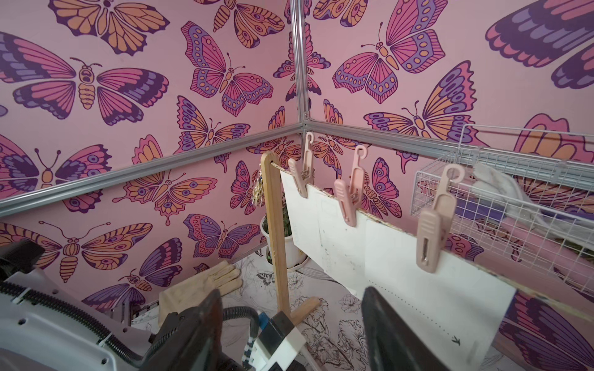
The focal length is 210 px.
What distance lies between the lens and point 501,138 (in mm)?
385

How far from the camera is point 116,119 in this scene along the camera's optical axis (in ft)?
1.732

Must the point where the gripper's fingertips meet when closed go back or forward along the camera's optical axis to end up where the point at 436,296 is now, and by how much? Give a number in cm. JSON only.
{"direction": "forward", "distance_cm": 7.4}

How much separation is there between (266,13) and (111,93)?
0.484 m

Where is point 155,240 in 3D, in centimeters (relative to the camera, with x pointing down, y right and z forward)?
(17.3, -43.0, 65.7)

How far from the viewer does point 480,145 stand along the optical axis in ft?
1.358

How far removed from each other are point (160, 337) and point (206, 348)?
243 mm

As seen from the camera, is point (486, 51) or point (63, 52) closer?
point (486, 51)

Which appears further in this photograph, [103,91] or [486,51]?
[103,91]

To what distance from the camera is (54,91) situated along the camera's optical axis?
0.459 metres

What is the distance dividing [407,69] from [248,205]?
634 millimetres

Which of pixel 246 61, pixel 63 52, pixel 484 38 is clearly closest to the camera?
pixel 484 38

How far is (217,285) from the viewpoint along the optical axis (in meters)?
0.673

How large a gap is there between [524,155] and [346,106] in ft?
1.370

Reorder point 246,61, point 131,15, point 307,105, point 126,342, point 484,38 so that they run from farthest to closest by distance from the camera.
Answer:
1. point 307,105
2. point 246,61
3. point 131,15
4. point 484,38
5. point 126,342

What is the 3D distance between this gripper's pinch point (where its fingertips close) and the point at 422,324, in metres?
0.168

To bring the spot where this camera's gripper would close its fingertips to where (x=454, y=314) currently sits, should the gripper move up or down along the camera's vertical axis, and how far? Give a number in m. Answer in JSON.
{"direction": "down", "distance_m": 0.045}

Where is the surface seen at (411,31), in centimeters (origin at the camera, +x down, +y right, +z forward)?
(-30.5, 26.1, 45.3)

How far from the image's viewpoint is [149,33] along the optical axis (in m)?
0.519

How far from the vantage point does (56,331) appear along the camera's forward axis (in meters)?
0.230

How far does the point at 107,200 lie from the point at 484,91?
0.895m

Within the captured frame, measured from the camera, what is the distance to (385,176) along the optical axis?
61.7 cm

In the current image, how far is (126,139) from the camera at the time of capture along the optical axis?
0.549 meters

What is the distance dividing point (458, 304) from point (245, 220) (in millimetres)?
734

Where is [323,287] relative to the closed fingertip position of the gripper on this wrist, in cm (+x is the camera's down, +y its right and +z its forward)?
(25.1, 9.6, 54.4)

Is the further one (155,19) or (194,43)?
(194,43)

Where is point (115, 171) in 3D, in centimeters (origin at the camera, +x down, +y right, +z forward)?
(-2.5, -45.3, 53.5)
